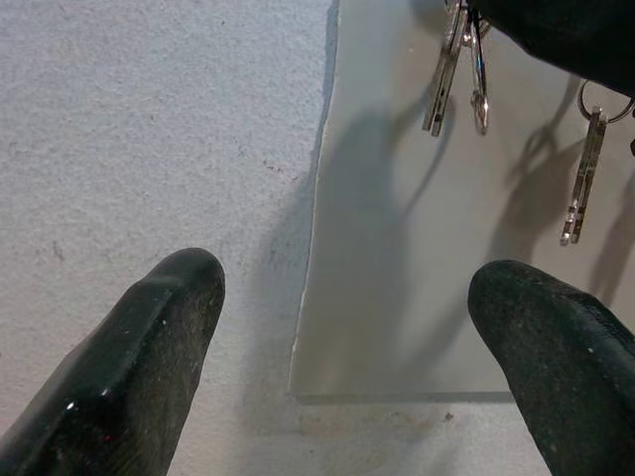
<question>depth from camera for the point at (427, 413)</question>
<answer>Around 0.224 m</answer>
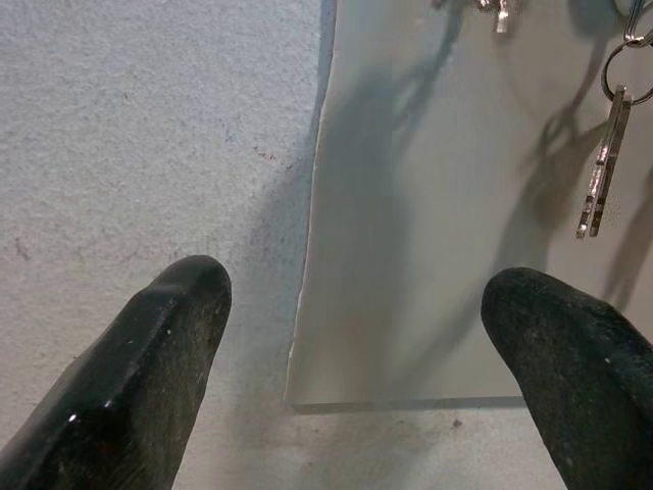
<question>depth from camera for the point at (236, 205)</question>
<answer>Around 0.157 m</answer>
